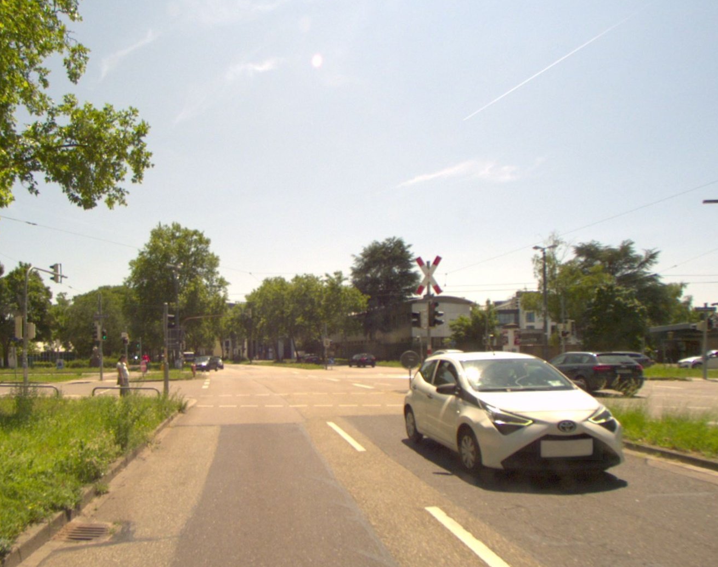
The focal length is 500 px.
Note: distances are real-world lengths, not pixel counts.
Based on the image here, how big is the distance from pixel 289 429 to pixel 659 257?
85142 mm

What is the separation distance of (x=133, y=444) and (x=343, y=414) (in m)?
5.81

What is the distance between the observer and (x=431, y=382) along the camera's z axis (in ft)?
25.0

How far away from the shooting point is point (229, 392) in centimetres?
1979

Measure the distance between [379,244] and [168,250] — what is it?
30740mm

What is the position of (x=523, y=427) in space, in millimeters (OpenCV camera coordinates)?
(1972, 1821, 6554)

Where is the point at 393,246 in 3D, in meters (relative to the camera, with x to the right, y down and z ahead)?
(3.92, -4.85, 73.71)

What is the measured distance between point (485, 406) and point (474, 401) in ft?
0.51

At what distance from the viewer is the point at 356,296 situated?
67929 millimetres

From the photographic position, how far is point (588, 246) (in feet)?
275

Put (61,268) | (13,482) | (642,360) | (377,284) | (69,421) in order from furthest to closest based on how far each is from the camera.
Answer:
1. (377,284)
2. (61,268)
3. (642,360)
4. (69,421)
5. (13,482)

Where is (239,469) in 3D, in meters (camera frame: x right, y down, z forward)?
(-1.72, 2.65, 6.72)

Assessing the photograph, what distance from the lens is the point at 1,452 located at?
5.72 meters

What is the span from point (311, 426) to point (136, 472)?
4.42m

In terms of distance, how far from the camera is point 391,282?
72.2 metres

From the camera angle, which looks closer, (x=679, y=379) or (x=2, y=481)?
(x=2, y=481)

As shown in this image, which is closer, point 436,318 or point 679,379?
point 679,379

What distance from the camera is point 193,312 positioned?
55.5 meters

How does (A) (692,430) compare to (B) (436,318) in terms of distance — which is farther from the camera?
(B) (436,318)

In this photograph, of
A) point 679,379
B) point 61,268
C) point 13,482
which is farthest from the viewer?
point 679,379

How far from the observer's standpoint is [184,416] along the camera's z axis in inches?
471

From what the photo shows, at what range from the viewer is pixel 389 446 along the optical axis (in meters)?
8.26

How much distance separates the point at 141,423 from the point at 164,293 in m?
53.2
